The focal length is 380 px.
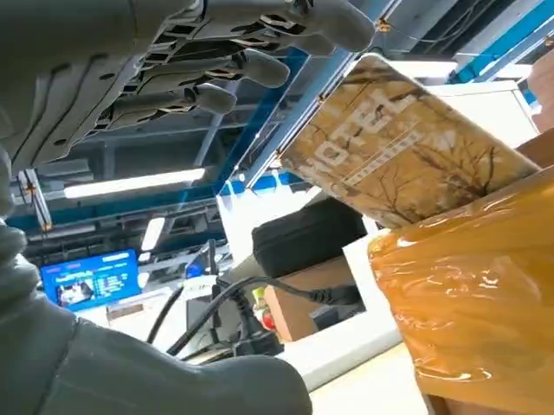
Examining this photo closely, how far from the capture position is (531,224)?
0.083m

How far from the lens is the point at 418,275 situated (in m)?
0.115

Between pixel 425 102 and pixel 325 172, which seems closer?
pixel 425 102

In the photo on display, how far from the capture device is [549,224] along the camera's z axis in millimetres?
80

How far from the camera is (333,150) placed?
0.104 metres

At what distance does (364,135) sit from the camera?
3.72 inches

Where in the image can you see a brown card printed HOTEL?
(396,146)

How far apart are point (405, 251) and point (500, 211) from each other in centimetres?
3.3

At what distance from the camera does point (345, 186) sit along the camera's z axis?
0.116 metres

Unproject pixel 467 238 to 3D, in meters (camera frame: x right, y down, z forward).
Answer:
(0.050, 0.008, 0.097)

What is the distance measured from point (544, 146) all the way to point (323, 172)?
0.064m

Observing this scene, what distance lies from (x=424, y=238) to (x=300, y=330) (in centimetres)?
63.2

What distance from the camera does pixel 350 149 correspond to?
3.96 inches

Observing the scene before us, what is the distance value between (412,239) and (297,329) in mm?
627

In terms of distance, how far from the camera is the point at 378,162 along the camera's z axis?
10.2 centimetres

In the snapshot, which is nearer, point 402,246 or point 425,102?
point 425,102

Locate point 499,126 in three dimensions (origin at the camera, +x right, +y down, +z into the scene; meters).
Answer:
(0.286, -0.104, 0.481)
